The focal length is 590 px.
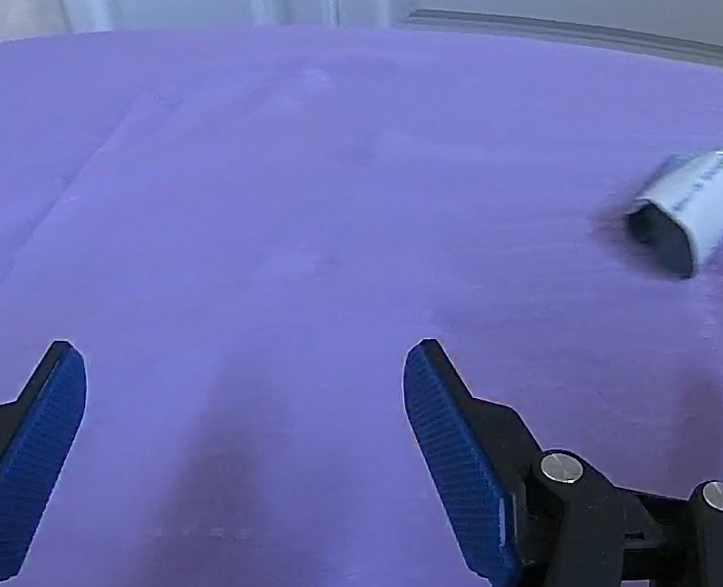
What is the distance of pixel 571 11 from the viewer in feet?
1.956

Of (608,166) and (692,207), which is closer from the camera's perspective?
(692,207)

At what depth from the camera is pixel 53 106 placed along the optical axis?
31.8cm

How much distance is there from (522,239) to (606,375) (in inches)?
2.74

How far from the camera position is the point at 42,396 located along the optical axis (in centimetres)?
9.0

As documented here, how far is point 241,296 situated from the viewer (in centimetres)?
21.7

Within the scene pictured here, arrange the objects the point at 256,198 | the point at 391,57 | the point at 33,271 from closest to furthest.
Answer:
the point at 33,271
the point at 256,198
the point at 391,57

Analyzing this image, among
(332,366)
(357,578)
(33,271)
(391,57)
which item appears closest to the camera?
(357,578)

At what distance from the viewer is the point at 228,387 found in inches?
7.50

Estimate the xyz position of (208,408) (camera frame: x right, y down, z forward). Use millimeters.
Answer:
(-48, 38, 185)

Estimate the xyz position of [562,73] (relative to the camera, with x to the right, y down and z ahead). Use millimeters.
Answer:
(126, -126, 325)

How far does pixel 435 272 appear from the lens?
224mm

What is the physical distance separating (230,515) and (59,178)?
20.0 centimetres

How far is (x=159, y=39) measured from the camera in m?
0.375

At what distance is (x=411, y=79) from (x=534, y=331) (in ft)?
0.593

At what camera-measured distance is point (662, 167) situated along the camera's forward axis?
26.6 cm

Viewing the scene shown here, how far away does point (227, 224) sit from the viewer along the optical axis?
0.243m

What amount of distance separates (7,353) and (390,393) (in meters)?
0.142

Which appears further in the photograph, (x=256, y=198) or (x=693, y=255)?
(x=256, y=198)

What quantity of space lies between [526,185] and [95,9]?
2.206 feet

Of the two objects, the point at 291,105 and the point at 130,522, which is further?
the point at 291,105

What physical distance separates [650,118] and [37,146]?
0.348m

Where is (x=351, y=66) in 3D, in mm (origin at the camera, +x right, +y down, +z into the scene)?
(-3, -134, 334)
